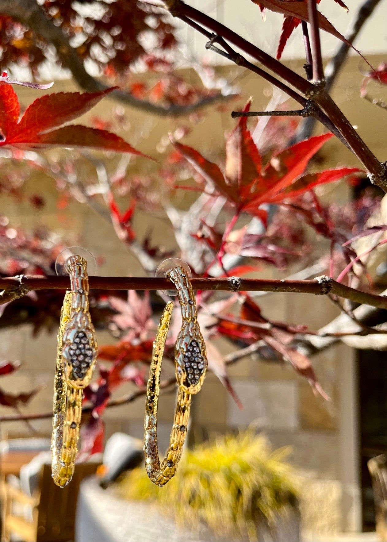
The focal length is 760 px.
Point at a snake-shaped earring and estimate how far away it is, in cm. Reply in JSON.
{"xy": [72, 370], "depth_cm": 12.8}
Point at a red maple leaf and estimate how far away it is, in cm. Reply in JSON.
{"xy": [257, 177], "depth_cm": 20.0}
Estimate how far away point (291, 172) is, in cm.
19.7
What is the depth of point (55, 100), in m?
0.154
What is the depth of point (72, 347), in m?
0.128
